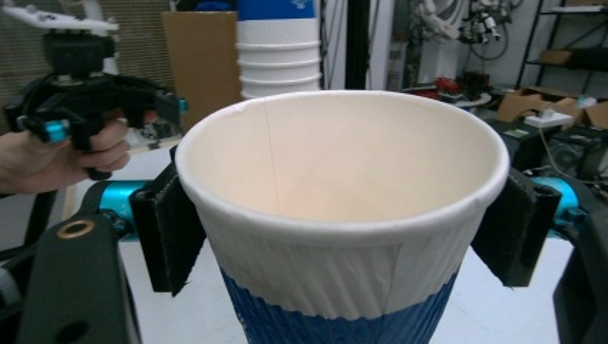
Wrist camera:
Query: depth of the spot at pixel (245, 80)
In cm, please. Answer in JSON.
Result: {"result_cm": 28.9}
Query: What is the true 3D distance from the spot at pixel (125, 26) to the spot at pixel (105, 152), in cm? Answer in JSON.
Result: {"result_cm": 220.3}
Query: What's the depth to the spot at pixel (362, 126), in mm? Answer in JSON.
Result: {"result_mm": 102}
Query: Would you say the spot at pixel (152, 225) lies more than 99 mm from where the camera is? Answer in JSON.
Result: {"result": false}
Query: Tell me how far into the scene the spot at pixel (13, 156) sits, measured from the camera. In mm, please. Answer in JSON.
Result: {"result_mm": 282}
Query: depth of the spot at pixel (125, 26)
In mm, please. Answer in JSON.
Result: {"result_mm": 2055}
